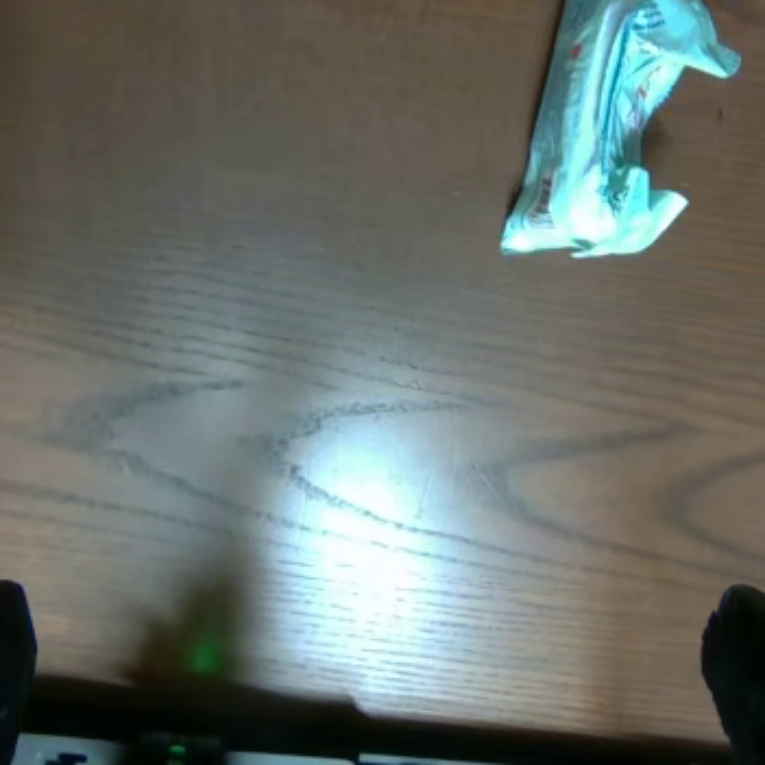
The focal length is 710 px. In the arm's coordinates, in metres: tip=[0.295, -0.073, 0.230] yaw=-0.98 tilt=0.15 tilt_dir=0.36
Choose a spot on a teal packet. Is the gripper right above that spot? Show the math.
Teal packet: pixel (637, 33)
Spot straight below the gripper: (346, 287)
Error right in the picture ~ 0.101 m
Error up in the picture ~ 0.101 m
Picture right, in the arm's axes = (cos(yaw), sin(yaw)) = (cos(-0.98), sin(-0.98)) = (0.557, -0.830)
Picture up, in the arm's axes = (-sin(yaw), cos(yaw)) = (0.830, 0.557)
Move = error right * picture right + error up * picture up = 0.101 * (0.557, -0.830) + 0.101 * (0.830, 0.557) = (0.140, -0.028) m
Goal = tip + move = (0.295, -0.073) + (0.140, -0.028) = (0.435, -0.101) m
Distance to move = sqrt(0.140**2 + (-0.028)**2) = 0.143 m
Lined up (within 0.02 m)? 0.143 >= 0.02, so no
